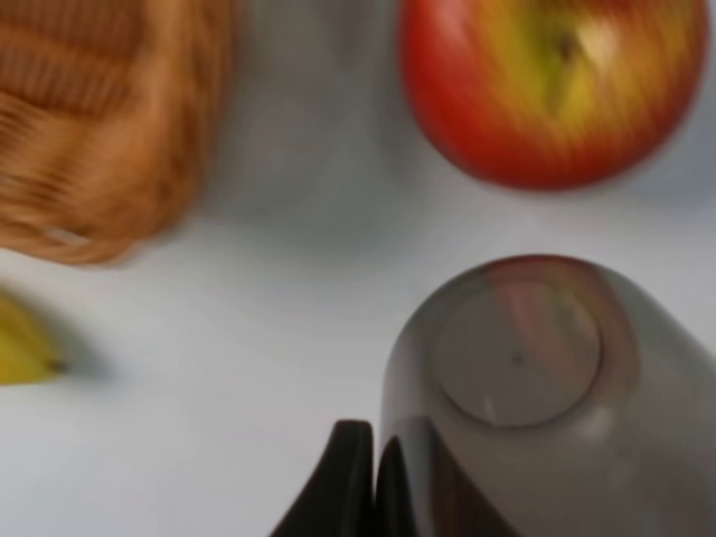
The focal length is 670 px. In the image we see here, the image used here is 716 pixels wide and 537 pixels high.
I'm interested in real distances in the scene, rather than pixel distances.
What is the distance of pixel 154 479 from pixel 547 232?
181 millimetres

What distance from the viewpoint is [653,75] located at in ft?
0.51

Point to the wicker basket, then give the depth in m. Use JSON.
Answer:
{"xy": [102, 111], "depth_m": 0.210}

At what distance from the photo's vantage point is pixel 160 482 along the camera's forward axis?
273 mm

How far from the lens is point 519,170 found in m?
0.17

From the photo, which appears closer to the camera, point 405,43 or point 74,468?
point 405,43

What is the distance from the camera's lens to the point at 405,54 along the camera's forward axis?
6.61 inches

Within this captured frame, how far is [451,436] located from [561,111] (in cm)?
13.3

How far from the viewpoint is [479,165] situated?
6.71 inches

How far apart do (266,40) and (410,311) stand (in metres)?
0.11

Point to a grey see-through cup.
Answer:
(527, 380)

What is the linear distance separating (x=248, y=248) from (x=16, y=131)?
82mm

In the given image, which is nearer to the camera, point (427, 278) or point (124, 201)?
point (124, 201)

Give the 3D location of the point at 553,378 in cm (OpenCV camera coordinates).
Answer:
(7.2, 3.8, 24.6)

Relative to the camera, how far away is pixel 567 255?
0.24 metres

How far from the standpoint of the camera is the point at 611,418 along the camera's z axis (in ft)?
0.82

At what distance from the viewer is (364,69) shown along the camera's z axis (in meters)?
0.23

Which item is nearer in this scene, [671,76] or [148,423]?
[671,76]

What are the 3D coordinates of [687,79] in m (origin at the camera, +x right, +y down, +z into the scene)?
(0.077, -0.045, 0.158)
